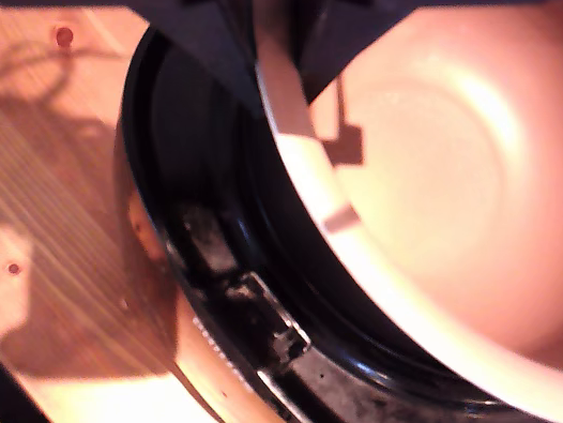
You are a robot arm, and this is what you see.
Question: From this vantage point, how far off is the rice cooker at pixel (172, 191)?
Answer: 153 mm

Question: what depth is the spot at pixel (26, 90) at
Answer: 329 mm

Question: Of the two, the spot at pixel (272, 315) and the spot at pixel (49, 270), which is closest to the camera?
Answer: the spot at pixel (272, 315)

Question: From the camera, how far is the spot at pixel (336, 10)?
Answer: 80 mm

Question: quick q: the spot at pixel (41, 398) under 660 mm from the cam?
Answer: yes

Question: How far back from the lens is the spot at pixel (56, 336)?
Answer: 286 mm

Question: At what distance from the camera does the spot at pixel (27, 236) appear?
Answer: 300 mm

